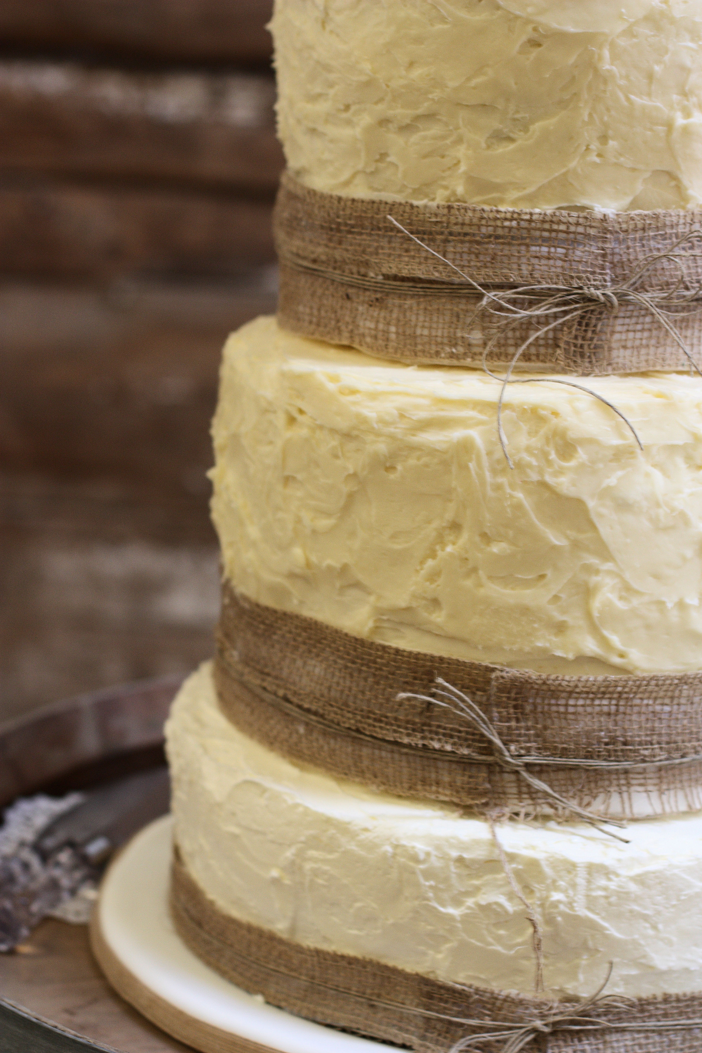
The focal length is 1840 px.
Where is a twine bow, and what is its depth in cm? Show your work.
Pixel: (506, 756)
Edges: (401, 693), (628, 842)
Apparent span = √((628 − 401)² + (842 − 693)²) = 272 px
True span ≈ 9.5 cm
Distance = focal length × true span / apparent span = 1840 × 9.5 / 272 = 64.3 cm
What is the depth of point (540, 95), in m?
0.62
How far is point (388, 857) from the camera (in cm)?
64.6
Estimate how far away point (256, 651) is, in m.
0.70
